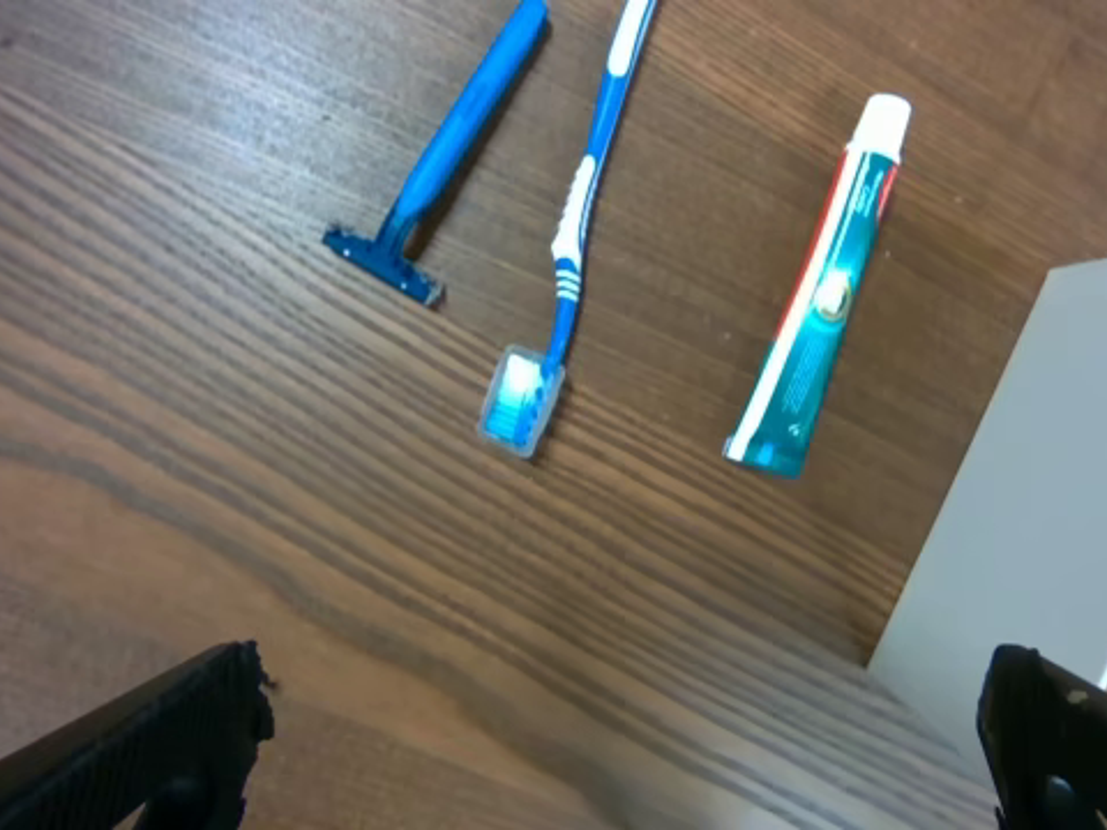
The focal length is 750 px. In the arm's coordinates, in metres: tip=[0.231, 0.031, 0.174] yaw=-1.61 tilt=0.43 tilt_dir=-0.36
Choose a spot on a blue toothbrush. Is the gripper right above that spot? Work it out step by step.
Blue toothbrush: pixel (529, 372)
Going straight down, the gripper lands at: (553, 480)
Error right in the image ≈ -0.010 m
Error up in the image ≈ 0.040 m
Image right, in the arm's axes = (cos(yaw), sin(yaw)) = (cos(-1.61), sin(-1.61)) = (-0.039, -0.999)
Image up, in the arm's axes = (-sin(yaw), cos(yaw)) = (0.999, -0.039)
Move = error right × image right + error up × image up = -0.010 × (-0.039, -0.999) + 0.040 × (0.999, -0.039) = (0.040, 0.008) m
Target = tip + move = (0.231, 0.031) + (0.040, 0.008) = (0.271, 0.039) m
Length of the move = √(0.040² + 0.008²) = 0.041 m
Lined up (within 0.02 m)? 0.041 ≥ 0.02, so no
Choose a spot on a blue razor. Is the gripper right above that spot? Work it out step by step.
Blue razor: pixel (377, 254)
Going straight down, the gripper lands at: (553, 480)
Error right in the image ≈ -0.061 m
Error up in the image ≈ 0.080 m
Image right, in the arm's axes = (cos(yaw), sin(yaw)) = (cos(-1.61), sin(-1.61)) = (-0.039, -0.999)
Image up, in the arm's axes = (-sin(yaw), cos(yaw)) = (0.999, -0.039)
Move = error right × image right + error up × image up = -0.061 × (-0.039, -0.999) + 0.080 × (0.999, -0.039) = (0.082, 0.058) m
Target = tip + move = (0.231, 0.031) + (0.082, 0.058) = (0.313, 0.089) m
Length of the move = √(0.082² + 0.058²) = 0.100 m
Lined up (within 0.02 m)? 0.100 ≥ 0.02, so no
